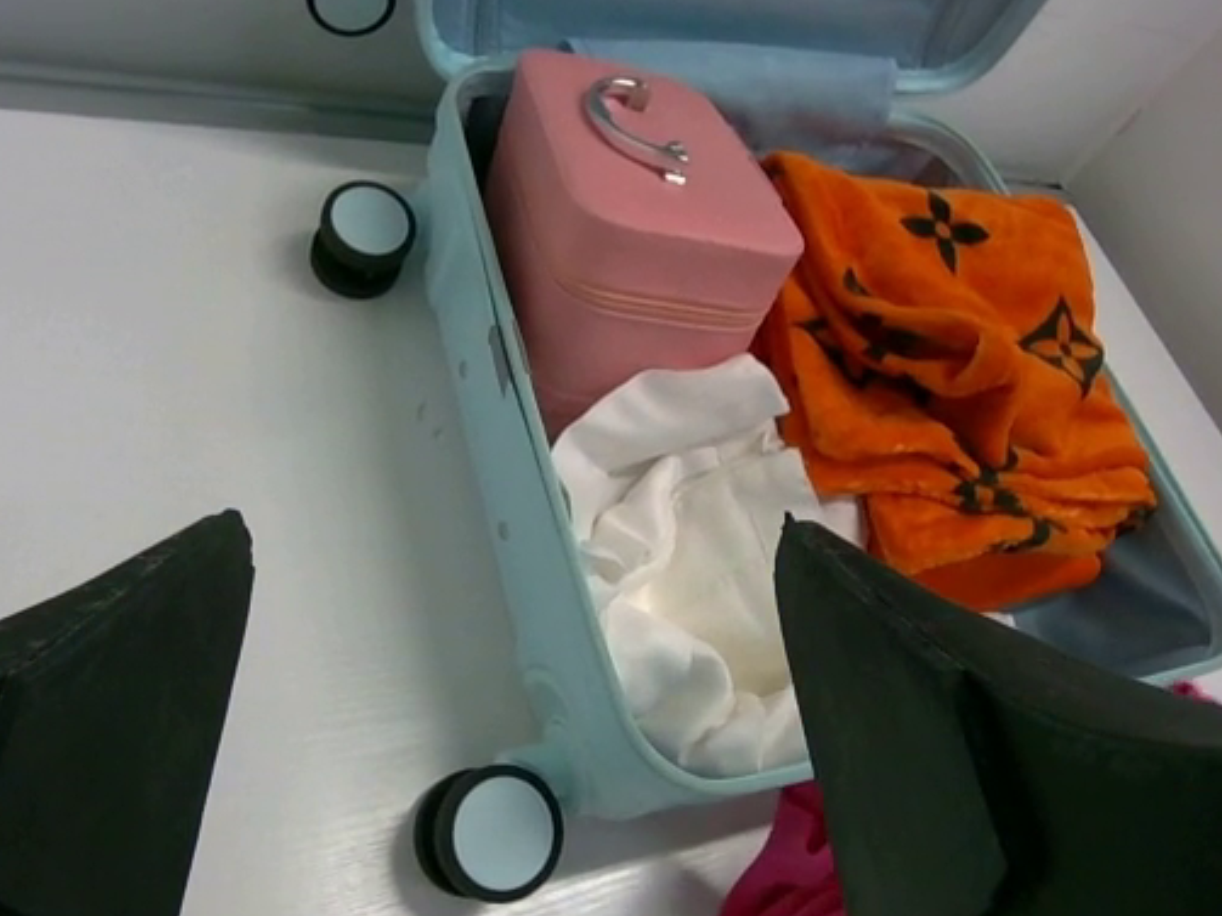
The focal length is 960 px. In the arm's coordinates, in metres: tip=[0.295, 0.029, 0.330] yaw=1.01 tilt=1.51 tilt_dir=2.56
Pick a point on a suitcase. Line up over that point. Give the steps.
Suitcase: pixel (547, 577)
Where the gripper would land: (294, 902)
Offset right in the image: about 0.082 m
Offset up in the image: about 0.121 m
Image right, in the arm's axes = (cos(yaw), sin(yaw)) = (cos(1.01), sin(1.01)) = (0.532, 0.847)
Image up, in the arm's axes = (-sin(yaw), cos(yaw)) = (-0.847, 0.532)
Move = offset right * image right + offset up * image up = 0.082 * (0.532, 0.847) + 0.121 * (-0.847, 0.532) = (-0.059, 0.134) m
New position = tip + move = (0.295, 0.029) + (-0.059, 0.134) = (0.236, 0.163) m
Distance to move = sqrt((-0.059)^2 + 0.134^2) = 0.146 m
Lined up to begin with (within 0.02 m)? 0.146 >= 0.02, so no
